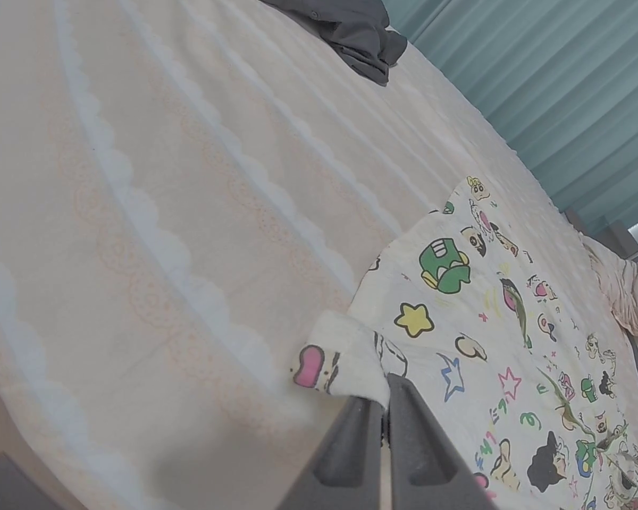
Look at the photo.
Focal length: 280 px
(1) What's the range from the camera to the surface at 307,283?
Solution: I'd say 0.156 metres.
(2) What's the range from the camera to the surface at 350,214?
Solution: I'd say 0.204 metres.
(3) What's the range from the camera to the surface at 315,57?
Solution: I'd say 0.337 metres.
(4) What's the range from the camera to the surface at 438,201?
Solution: I'd say 0.286 metres.
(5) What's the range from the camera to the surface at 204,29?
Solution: I'd say 0.237 metres.
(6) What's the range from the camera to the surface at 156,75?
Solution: I'd say 0.176 metres.
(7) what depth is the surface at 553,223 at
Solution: Somewhere near 0.668 metres.
